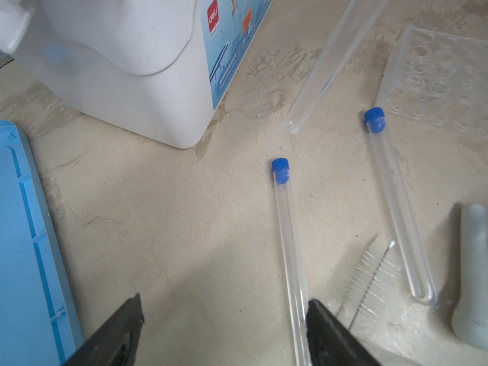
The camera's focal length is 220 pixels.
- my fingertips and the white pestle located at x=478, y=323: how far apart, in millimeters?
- About 170 millimeters
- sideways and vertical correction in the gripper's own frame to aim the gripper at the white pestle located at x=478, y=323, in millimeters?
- Right 162 millimeters and down 45 millimeters
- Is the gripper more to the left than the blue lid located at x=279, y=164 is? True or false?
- True
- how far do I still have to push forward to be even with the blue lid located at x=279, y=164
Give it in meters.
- About 0.128 meters
